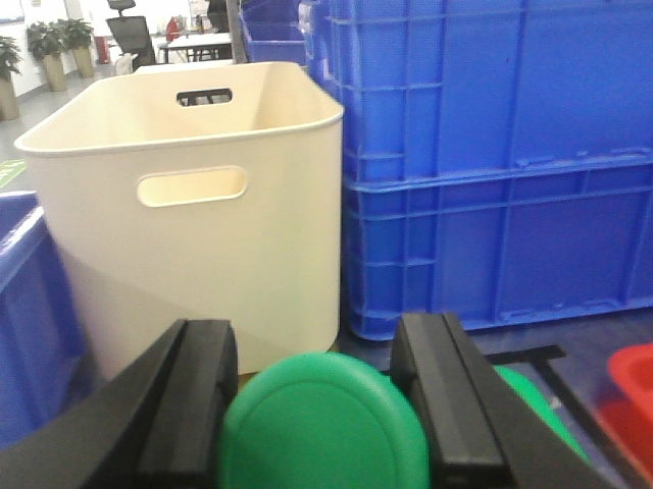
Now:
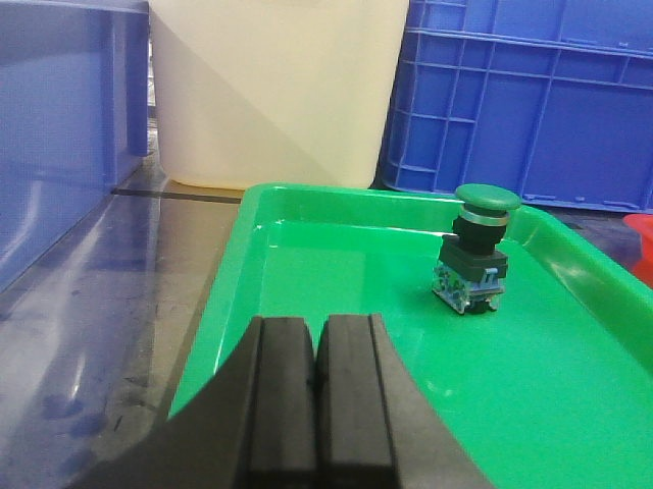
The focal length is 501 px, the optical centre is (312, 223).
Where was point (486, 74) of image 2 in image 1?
[438, 216]
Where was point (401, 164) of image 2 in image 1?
[365, 311]
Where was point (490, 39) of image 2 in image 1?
[434, 184]
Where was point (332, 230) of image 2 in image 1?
hidden
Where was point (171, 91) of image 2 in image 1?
[95, 314]
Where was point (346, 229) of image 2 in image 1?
hidden
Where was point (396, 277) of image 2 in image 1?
out of view
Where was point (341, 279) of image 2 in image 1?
out of view
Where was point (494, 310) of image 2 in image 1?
out of view
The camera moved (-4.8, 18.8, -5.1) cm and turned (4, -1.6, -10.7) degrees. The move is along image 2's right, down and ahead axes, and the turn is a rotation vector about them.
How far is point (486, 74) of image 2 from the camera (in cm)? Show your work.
In image 1: (438, 216)
Lens distortion: small
Corrected for the turn = (438, 216) rotated by (-4, 1.6, 10.7) degrees = (449, 276)
Shift in y = 276 - 74 = 202 px
Pixels from centre = 276 - 223 = 53 px
Depth = (focal length * move down - pixels from centre * move ahead) / shift = (501 * 18.8 - 53 * (-5.1)) / 202 = (9418.8 - (-270.3)) / 202 = 9689.1 / 202 = 48.0 cm
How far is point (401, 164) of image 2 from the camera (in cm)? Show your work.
In image 1: (365, 311)
Lens distortion: small
Corrected for the turn = (365, 311) rotated by (-4, 1.6, 10.7) degrees = (359, 358)
Shift in y = 358 - 164 = 194 px
Pixels from centre = 358 - 223 = 135 px
Depth = (focal length * move down - pixels from centre * move ahead) / shift = (501 * 18.8 - 135 * (-5.1)) / 194 = (9418.8 - (-688.5)) / 194 = 10107.3 / 194 = 52.1 cm
